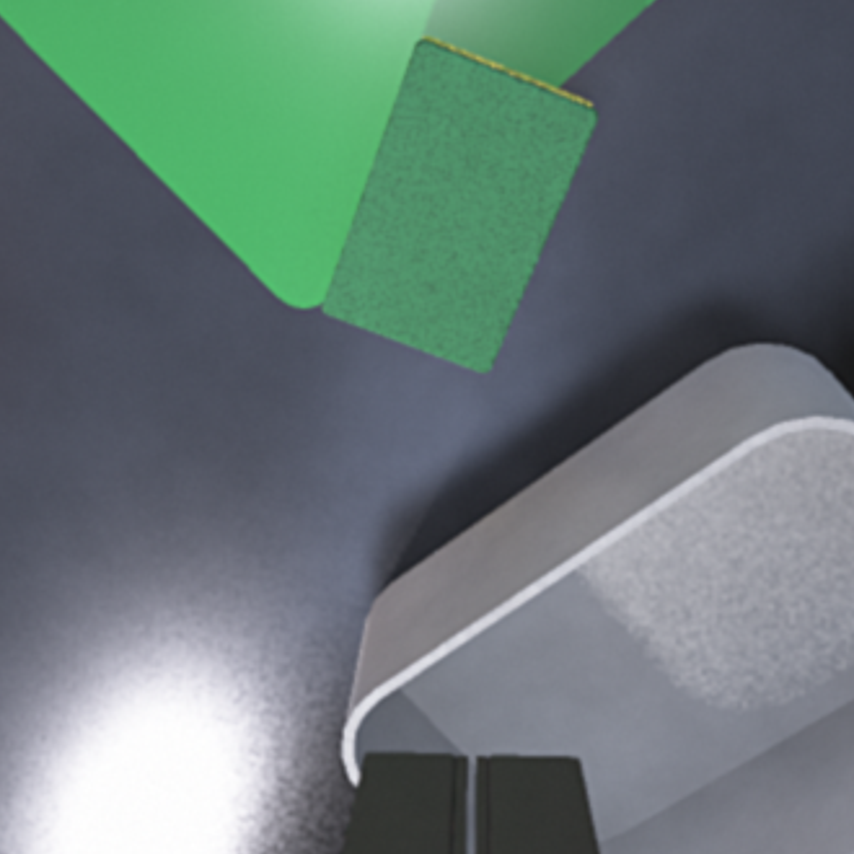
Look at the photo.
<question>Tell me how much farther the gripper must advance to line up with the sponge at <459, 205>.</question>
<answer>289 mm</answer>
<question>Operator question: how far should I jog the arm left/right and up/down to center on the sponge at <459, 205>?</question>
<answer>7 mm to the left, then 11 mm up</answer>
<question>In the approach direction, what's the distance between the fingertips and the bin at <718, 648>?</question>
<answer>314 mm</answer>
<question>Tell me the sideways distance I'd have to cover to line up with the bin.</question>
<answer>107 mm to the right</answer>
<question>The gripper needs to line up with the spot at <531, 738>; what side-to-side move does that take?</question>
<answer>27 mm to the right</answer>
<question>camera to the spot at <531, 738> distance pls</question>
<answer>492 mm</answer>
